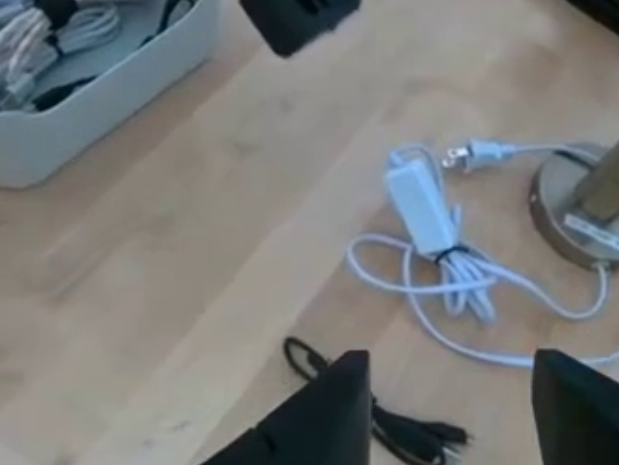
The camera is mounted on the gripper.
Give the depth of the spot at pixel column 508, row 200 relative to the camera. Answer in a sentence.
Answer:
The z-distance from the camera to the spot at pixel column 508, row 200 is 0.428 m.
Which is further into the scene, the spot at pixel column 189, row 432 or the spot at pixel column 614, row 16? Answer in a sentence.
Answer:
Out of the spot at pixel column 189, row 432 and the spot at pixel column 614, row 16, the one further from the camera is the spot at pixel column 614, row 16.
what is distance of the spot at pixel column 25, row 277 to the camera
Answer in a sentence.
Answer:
The distance between the lens and the spot at pixel column 25, row 277 is 0.363 m.
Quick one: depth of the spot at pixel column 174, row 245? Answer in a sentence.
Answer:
Measured from the camera, the spot at pixel column 174, row 245 is 0.382 m away.
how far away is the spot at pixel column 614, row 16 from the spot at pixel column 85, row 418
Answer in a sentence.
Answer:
The direct distance between the spot at pixel column 85, row 418 and the spot at pixel column 614, row 16 works out to 0.516 m.
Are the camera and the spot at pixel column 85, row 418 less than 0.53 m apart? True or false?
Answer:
true
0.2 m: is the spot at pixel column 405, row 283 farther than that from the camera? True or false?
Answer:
true
